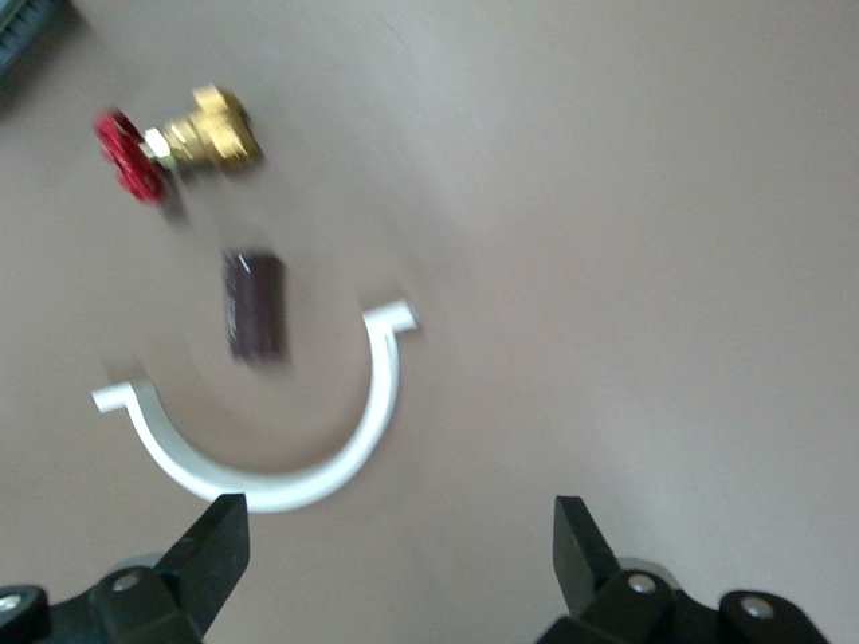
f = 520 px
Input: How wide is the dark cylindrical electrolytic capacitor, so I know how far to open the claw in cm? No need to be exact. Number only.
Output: 3
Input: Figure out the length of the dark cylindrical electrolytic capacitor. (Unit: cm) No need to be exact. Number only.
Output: 6
